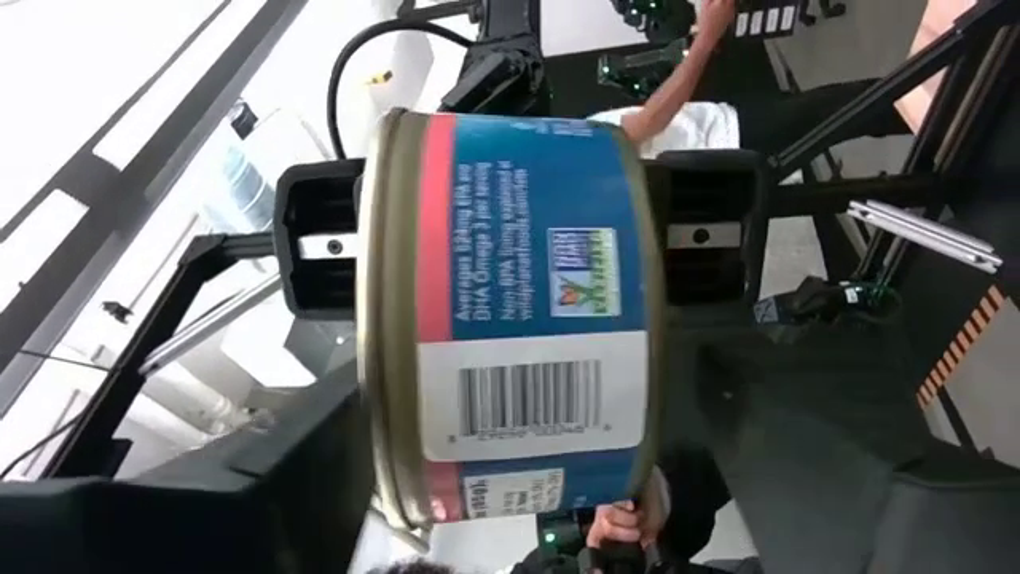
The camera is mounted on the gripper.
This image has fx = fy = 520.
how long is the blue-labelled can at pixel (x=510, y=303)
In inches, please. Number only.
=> 3
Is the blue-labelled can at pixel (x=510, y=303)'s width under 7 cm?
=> yes
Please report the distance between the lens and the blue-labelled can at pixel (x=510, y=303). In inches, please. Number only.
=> 4
